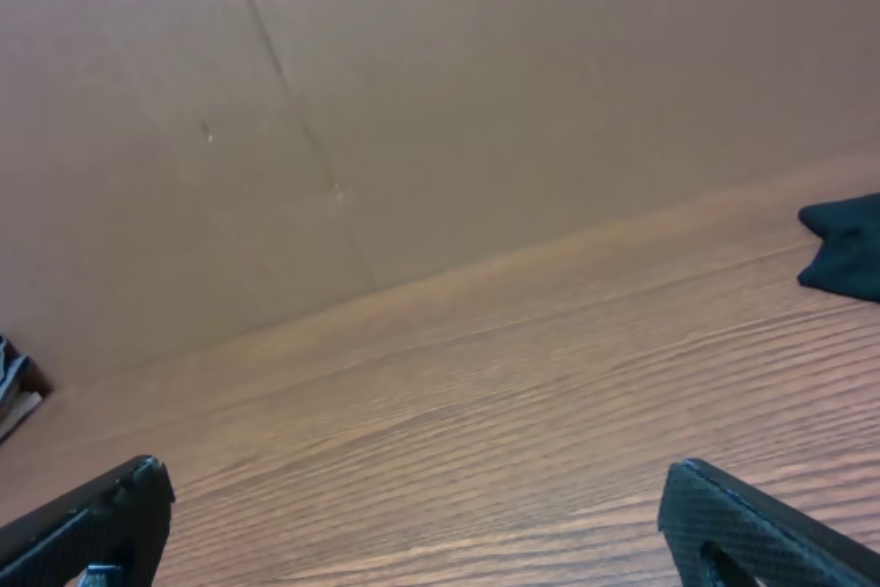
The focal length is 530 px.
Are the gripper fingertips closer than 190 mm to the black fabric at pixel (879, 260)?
nope
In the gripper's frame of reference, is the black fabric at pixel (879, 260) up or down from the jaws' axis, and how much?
down: 63 mm
